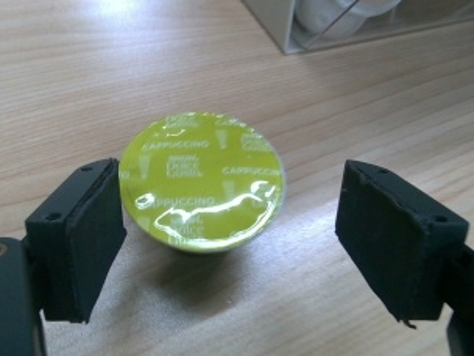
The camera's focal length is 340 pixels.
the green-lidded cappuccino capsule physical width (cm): 5
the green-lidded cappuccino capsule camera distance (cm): 11
